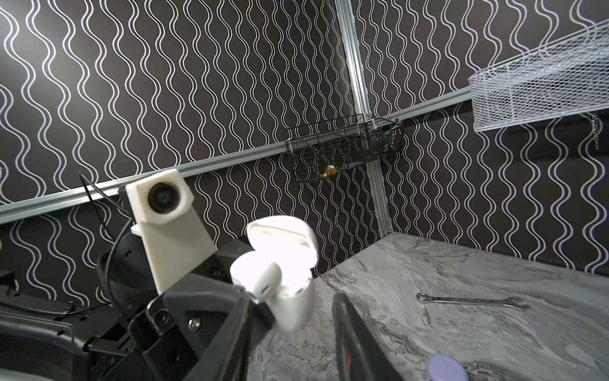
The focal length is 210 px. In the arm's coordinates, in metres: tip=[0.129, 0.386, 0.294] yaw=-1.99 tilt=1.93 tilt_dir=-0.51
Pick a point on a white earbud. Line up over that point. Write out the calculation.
White earbud: pixel (263, 283)
Where the gripper would land: (291, 306)
Gap right in the image ~ -0.010 m
Gap up in the image ~ 0.002 m
Image right, in the arm's axes = (cos(yaw), sin(yaw)) = (cos(-1.99), sin(-1.99)) = (-0.407, -0.913)
Image up, in the arm's axes = (-sin(yaw), cos(yaw)) = (0.913, -0.407)
Move = gap right * image right + gap up * image up = -0.010 * (-0.407, -0.913) + 0.002 * (0.913, -0.407) = (0.006, 0.008) m
Goal = tip + move = (0.129, 0.386) + (0.006, 0.008) = (0.135, 0.394) m
Length of the move = sqrt(0.006**2 + 0.008**2) = 0.010 m
Lined up before moving (within 0.02 m)? 0.010 < 0.02, so yes
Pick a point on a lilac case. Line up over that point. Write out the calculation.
Lilac case: pixel (446, 367)
Where the gripper would land: (291, 306)
Gap right in the image ~ 0.169 m
Gap up in the image ~ 0.190 m (as if seen from straight overhead; perspective puts the point's pixel below the landing spot)
Image right, in the arm's axes = (cos(yaw), sin(yaw)) = (cos(-1.99), sin(-1.99)) = (-0.407, -0.913)
Image up, in the arm's axes = (-sin(yaw), cos(yaw)) = (0.913, -0.407)
Move = gap right * image right + gap up * image up = 0.169 * (-0.407, -0.913) + 0.190 * (0.913, -0.407) = (0.105, -0.232) m
Goal = tip + move = (0.129, 0.386) + (0.105, -0.232) = (0.234, 0.154) m
Length of the move = sqrt(0.105**2 + (-0.232)**2) = 0.255 m
Lined up before moving (within 0.02 m)? 0.255 >= 0.02, so no
